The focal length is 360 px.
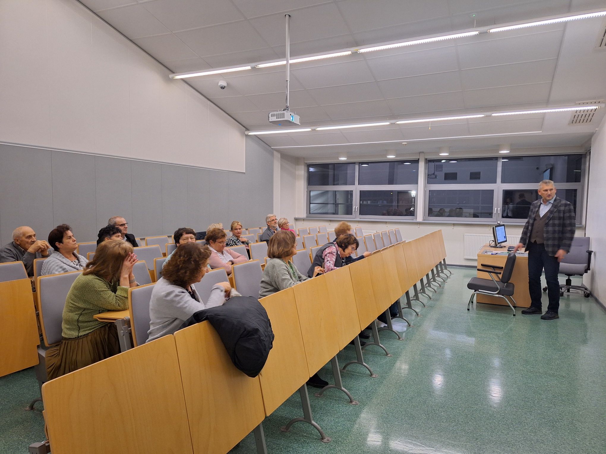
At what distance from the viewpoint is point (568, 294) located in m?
6.19

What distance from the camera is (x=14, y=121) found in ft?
15.2

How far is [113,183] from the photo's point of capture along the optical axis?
5895mm

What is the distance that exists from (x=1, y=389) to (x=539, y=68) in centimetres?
715

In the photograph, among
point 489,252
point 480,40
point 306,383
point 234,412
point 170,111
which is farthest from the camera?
point 170,111

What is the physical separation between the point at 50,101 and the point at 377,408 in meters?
5.61

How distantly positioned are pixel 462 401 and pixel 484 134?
663cm

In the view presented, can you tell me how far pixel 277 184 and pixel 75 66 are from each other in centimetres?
577

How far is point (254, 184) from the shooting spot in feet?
30.3

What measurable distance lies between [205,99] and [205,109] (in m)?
0.19

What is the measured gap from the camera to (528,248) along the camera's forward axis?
4.98 metres

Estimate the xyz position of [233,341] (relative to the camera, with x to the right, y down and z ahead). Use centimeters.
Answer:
(-31, 50, 158)

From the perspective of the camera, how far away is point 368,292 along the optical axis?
3.31 m

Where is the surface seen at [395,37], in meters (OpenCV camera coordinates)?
(1.29, -2.66, 5.05)

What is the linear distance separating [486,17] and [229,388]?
5078 millimetres

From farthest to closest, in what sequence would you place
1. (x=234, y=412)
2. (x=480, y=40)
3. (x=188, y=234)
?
(x=480, y=40) > (x=188, y=234) > (x=234, y=412)

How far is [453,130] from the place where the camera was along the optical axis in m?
7.72

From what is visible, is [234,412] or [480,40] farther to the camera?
[480,40]

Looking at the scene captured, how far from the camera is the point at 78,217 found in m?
5.41

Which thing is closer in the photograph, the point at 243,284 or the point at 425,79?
the point at 243,284

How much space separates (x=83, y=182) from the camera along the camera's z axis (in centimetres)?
548

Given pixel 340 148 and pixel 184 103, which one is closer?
pixel 184 103

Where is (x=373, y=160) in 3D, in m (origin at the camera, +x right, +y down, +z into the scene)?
(2.02, -1.90, 10.39)
